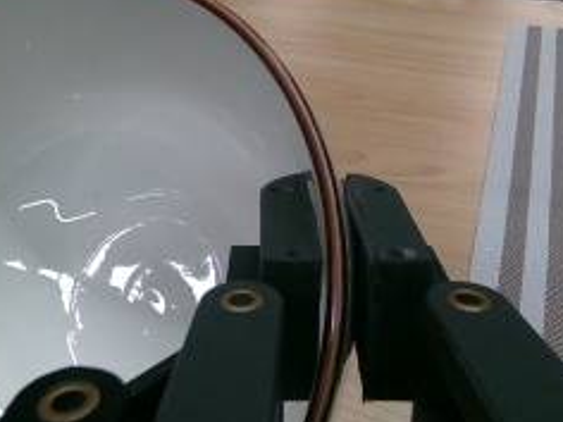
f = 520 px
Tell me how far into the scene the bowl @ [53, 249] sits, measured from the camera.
17.6 cm
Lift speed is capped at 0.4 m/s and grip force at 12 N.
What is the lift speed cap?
0.4 m/s
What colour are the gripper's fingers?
black
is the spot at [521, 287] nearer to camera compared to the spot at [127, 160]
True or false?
false
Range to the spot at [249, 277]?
8.3 cm
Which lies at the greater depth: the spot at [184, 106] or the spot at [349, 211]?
the spot at [184, 106]
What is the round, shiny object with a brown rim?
a bowl
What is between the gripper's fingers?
The rim of the bowl is between the gripper's fingers.
